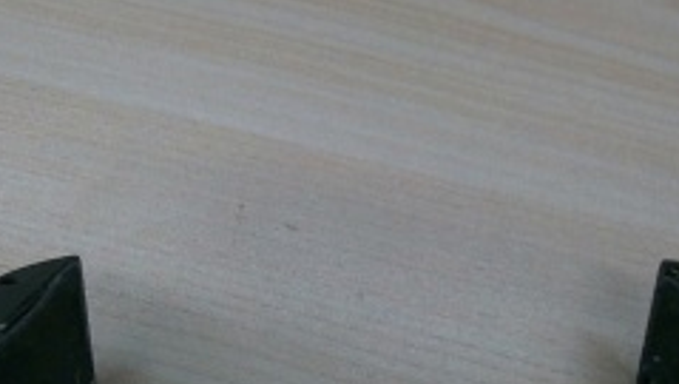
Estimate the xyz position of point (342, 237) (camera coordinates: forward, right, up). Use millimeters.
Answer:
(116, 0, -9)

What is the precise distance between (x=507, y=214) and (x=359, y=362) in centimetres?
4.2

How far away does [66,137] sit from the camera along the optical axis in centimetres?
12.5

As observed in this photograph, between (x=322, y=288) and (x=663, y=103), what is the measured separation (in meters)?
0.086

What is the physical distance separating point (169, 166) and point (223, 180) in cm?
1.1

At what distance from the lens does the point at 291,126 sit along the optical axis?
129mm

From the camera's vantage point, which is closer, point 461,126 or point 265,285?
point 265,285

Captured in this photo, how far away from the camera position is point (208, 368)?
0.101 metres

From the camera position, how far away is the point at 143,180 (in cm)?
12.0

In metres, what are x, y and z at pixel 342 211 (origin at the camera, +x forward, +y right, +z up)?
(0.119, 0.000, -0.004)

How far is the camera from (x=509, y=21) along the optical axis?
14.9 centimetres

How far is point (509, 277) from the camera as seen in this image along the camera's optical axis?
11.4 cm

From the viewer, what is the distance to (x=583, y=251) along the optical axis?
0.386 feet

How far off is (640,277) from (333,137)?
0.210 ft

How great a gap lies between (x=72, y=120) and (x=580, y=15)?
0.384 ft

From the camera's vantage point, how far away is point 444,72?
0.139m

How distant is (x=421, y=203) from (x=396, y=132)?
0.017 m

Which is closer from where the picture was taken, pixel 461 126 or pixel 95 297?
pixel 95 297

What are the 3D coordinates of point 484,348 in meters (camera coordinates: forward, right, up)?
(0.106, 0.025, -0.027)

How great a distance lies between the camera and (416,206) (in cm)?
12.1
